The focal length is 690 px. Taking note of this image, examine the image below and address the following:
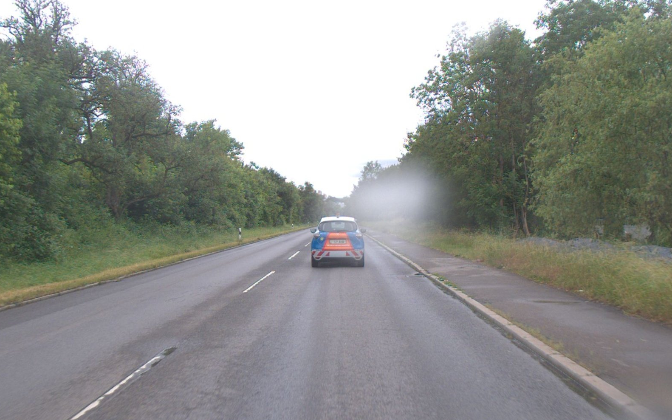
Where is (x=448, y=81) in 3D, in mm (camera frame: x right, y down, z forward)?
(6307, -6870, 38379)

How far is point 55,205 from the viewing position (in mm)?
25549

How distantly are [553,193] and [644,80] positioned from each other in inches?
157

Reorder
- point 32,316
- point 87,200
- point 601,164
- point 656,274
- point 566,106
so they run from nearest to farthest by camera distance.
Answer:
1. point 656,274
2. point 32,316
3. point 601,164
4. point 566,106
5. point 87,200

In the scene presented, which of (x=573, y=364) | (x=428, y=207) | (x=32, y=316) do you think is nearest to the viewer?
(x=573, y=364)

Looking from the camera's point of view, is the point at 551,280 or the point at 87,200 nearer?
the point at 551,280

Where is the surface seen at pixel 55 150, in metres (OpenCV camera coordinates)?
(-11.93, -2.40, 29.33)

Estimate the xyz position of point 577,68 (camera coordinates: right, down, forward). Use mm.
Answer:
(6283, -3508, 17829)

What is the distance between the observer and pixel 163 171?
46.8 metres

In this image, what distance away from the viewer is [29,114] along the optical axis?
2499cm

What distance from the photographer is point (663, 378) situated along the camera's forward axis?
6175 millimetres

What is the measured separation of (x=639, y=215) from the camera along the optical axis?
15.6 meters

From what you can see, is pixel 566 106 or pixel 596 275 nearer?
pixel 596 275

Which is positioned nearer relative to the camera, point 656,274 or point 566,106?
point 656,274

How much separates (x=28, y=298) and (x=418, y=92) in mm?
38168

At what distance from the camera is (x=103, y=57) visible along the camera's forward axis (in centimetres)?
2857

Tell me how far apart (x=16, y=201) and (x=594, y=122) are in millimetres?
17298

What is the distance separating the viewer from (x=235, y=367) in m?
7.03

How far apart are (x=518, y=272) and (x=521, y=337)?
26.9 feet

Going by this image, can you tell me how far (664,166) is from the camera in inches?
633

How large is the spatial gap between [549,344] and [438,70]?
3639 centimetres

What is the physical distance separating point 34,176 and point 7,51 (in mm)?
5235

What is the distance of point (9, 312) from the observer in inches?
485
